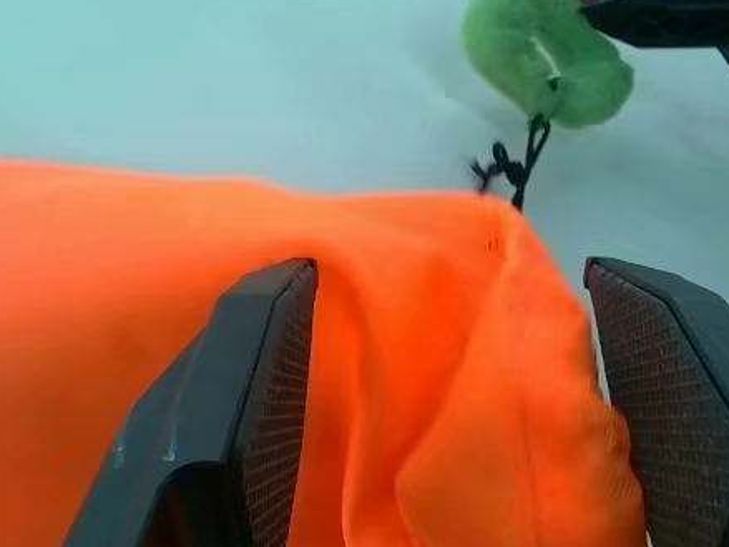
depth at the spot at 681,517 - 7.1 cm
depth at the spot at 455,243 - 12.7 cm
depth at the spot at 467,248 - 12.6 cm
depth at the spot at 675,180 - 26.4 cm
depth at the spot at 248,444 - 6.6 cm
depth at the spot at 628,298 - 8.8 cm
